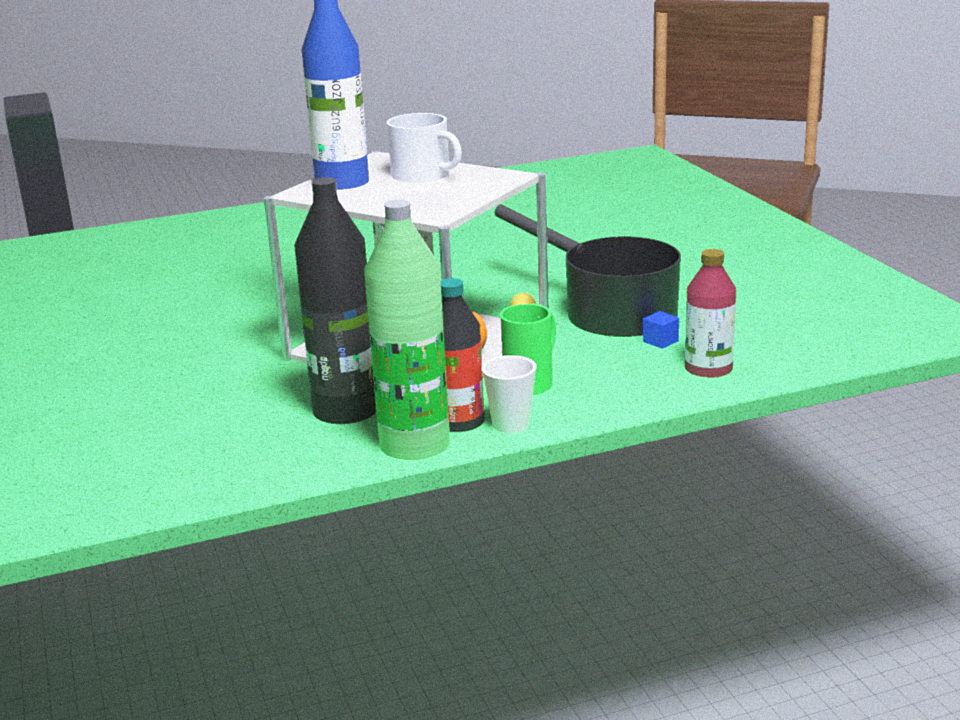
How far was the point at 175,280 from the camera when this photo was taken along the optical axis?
2.148 m

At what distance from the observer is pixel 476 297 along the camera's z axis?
2023 mm

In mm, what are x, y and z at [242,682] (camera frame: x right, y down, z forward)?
(-404, 549, 2185)

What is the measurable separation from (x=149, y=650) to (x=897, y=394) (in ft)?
5.924

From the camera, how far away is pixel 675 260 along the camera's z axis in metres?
1.915

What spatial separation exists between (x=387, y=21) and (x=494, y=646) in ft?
10.296

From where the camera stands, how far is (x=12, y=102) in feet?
9.043

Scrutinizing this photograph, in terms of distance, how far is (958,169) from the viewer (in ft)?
14.122

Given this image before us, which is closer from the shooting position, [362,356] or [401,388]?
[401,388]

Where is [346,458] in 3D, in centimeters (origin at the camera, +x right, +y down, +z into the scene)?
(-16.3, 12.0, 157.0)

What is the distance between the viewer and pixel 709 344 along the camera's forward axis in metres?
1.708

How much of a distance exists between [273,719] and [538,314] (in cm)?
85.8

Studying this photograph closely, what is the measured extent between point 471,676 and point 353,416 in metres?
0.715

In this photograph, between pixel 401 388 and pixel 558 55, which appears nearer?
pixel 401 388

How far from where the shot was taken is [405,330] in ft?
4.878

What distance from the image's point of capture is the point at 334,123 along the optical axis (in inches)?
67.68

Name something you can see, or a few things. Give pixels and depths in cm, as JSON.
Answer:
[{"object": "bottle", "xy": [710, 318], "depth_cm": 169.2}, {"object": "cube", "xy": [661, 330], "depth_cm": 180.8}]

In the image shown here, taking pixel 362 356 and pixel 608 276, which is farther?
pixel 608 276
